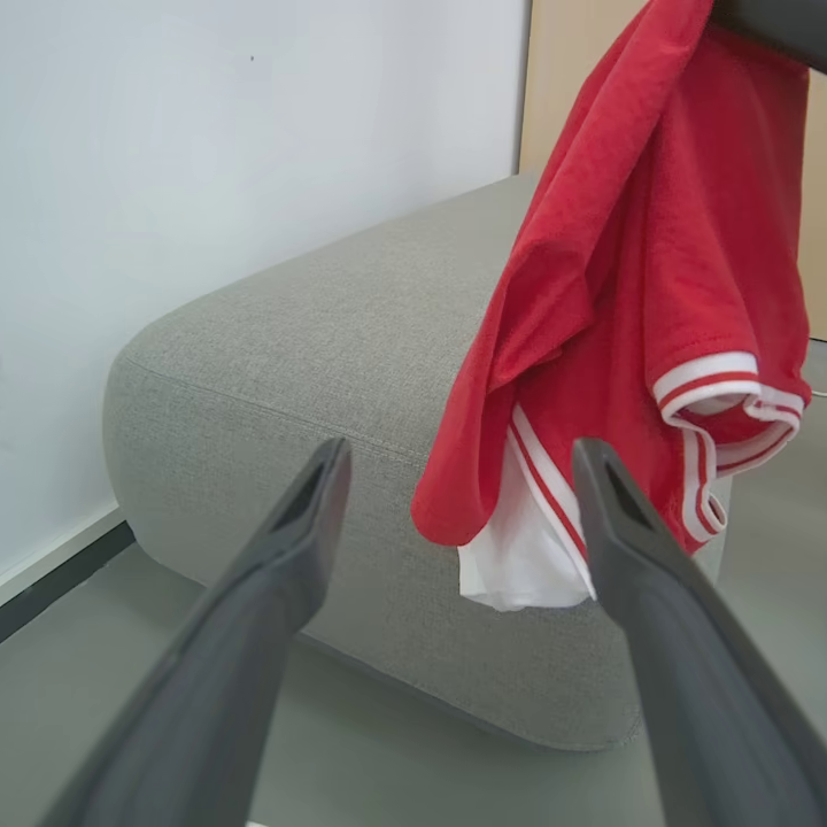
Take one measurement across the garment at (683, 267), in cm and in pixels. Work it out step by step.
True span: about 26.2 cm
Edge pixels: (541, 604), (774, 55)
Span in the image = sqrt((774 - 541)^2 + (604 - 55)^2) = 596 px
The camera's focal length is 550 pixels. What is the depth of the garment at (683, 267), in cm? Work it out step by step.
Distance from the camera = focal length * true span / span in the image = 550 * 26.2 / 596 = 24.2 cm
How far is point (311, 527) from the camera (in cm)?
9.3
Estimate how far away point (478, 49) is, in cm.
119.0
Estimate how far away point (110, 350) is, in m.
0.623
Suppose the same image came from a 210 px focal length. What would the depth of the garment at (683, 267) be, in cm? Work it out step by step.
Distance from the camera = focal length * true span / span in the image = 210 * 26.2 / 596 = 9.2 cm
